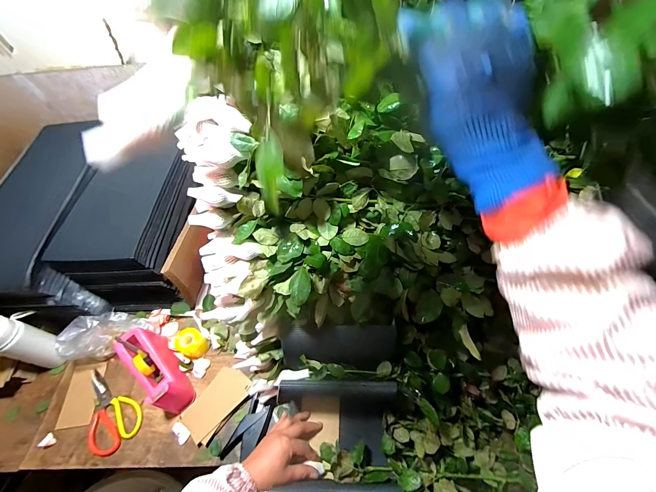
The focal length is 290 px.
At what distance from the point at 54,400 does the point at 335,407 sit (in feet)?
2.315

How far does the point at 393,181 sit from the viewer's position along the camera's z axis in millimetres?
477

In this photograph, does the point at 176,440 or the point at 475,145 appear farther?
the point at 176,440

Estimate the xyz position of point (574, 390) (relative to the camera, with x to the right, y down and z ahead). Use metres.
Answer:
(0.199, 0.116, 0.235)

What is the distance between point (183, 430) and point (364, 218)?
624 millimetres

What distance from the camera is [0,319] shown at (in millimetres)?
652

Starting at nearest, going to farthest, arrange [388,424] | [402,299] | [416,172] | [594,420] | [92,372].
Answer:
[594,420], [416,172], [402,299], [388,424], [92,372]

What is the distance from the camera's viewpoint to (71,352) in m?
0.694

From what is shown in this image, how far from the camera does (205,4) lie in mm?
209

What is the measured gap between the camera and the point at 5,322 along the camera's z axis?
25.81 inches

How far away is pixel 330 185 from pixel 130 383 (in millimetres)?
714

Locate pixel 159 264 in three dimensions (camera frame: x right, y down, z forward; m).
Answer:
(-0.400, 0.044, 0.694)

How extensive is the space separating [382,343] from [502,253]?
345 mm

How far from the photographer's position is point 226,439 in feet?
2.138

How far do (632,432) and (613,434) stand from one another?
1.2cm

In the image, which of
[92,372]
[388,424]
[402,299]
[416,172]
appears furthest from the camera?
[92,372]

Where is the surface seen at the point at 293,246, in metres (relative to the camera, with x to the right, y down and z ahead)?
(-0.058, 0.002, 0.495)

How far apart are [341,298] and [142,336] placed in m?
0.520

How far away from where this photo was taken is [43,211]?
779mm

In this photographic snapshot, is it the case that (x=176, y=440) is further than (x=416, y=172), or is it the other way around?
(x=176, y=440)

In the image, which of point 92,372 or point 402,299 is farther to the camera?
point 92,372

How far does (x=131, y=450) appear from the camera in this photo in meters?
0.650

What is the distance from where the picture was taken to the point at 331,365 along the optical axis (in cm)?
55.9
